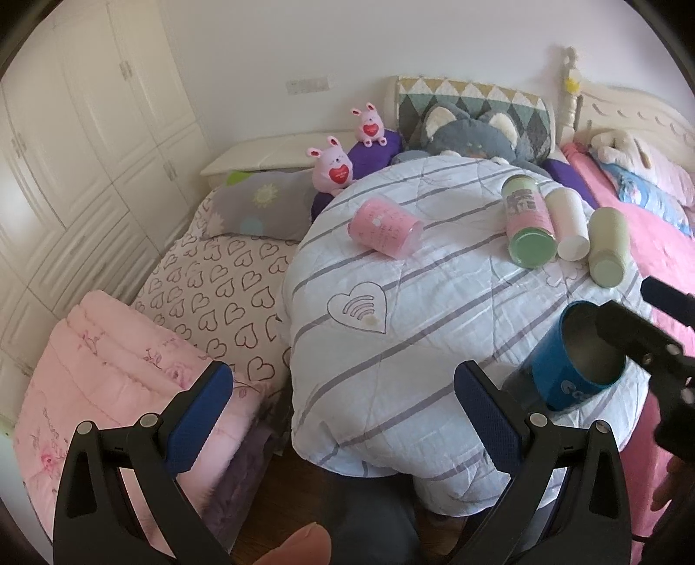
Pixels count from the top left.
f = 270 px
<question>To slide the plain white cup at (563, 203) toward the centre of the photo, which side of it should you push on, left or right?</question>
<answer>Right.</answer>
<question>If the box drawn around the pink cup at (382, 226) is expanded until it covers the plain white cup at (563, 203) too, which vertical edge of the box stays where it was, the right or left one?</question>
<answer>Left.</answer>
